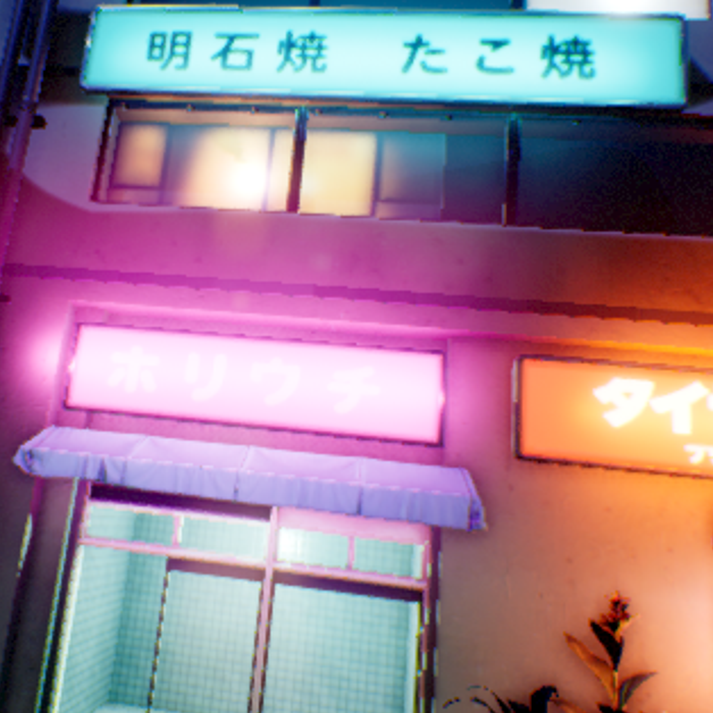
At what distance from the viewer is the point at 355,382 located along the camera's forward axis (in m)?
8.84

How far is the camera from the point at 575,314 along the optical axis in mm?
9052

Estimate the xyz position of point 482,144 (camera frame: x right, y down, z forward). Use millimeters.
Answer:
(1627, -2922, 10267)

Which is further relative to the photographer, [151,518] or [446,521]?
[151,518]

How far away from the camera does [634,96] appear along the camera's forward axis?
9642mm

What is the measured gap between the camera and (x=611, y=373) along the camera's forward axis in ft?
29.6

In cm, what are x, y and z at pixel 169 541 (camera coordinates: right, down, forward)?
(-308, 298, 1147)

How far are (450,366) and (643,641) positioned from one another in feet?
11.7

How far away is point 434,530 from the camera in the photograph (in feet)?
28.8

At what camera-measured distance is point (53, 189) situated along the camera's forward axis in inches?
362

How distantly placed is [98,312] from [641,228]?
7.12 meters

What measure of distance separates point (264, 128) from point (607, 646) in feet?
24.9

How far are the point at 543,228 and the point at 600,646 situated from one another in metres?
4.81

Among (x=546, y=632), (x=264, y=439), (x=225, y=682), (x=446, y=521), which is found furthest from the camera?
(x=225, y=682)

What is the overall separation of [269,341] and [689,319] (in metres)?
4.86

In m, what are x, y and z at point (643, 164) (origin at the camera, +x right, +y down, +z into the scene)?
(3.67, -2.55, 10.26)

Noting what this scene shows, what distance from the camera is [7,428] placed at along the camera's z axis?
333 inches

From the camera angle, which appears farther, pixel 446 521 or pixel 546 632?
pixel 546 632

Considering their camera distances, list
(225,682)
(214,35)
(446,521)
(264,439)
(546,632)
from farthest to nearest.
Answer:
(225,682) > (214,35) > (264,439) > (546,632) > (446,521)

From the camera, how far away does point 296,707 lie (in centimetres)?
1102

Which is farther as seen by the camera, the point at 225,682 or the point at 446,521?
the point at 225,682

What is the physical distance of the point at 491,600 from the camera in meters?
8.54

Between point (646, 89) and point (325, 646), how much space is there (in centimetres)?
886
